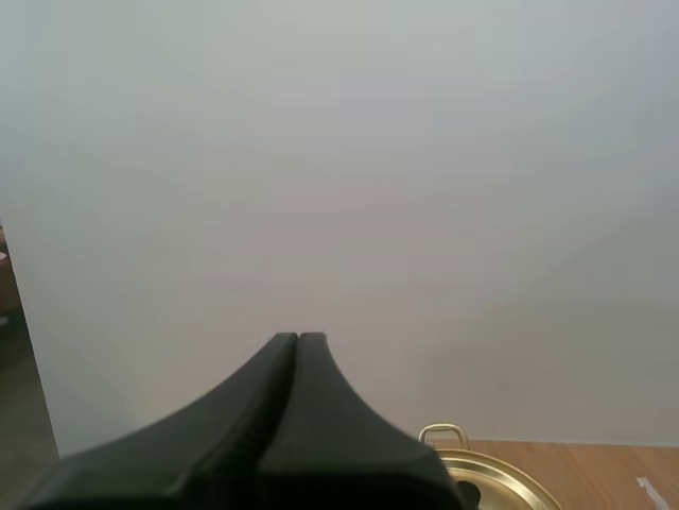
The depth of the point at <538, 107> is 44.8 cm.
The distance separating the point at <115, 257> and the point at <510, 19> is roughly 53.9 cm.
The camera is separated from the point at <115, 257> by 52.4 cm.
